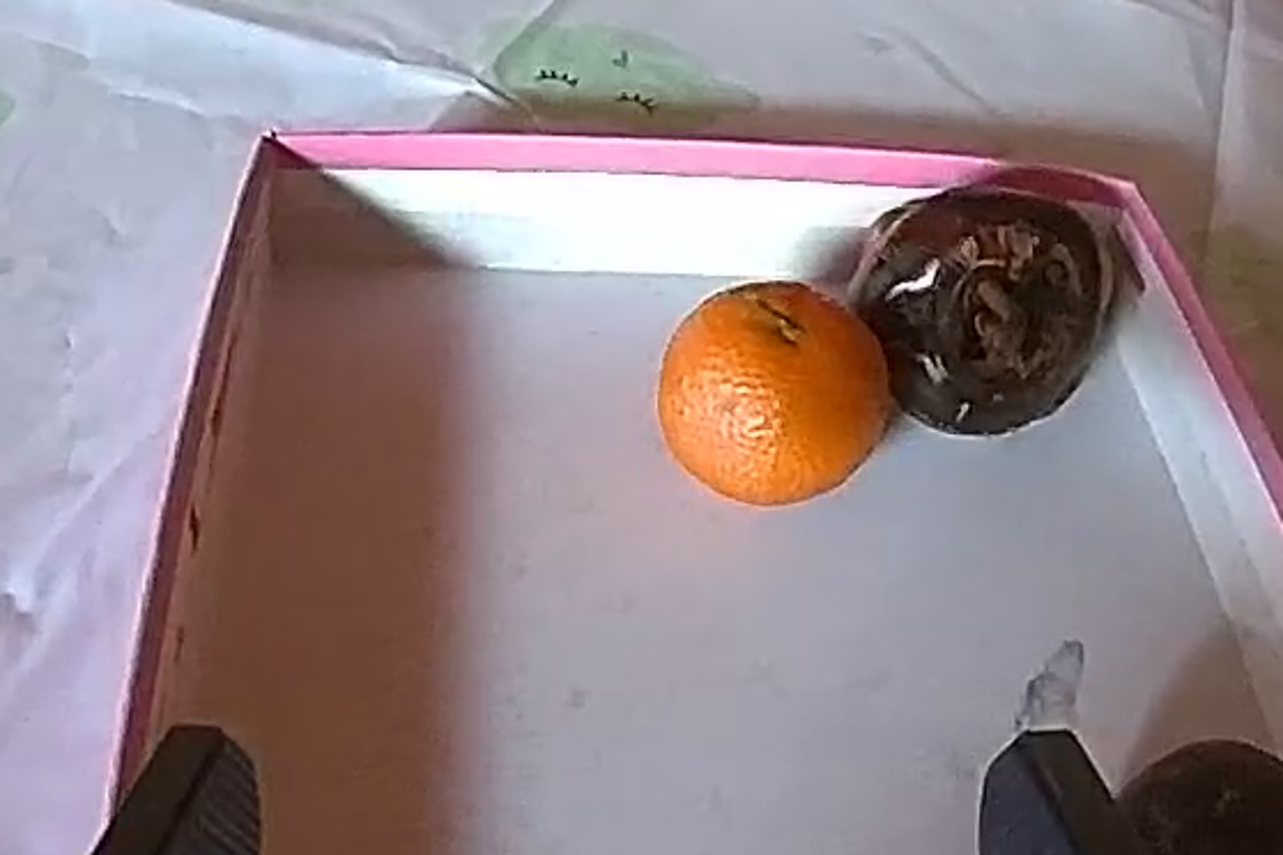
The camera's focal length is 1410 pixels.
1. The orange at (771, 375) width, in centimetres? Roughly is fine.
around 4 cm
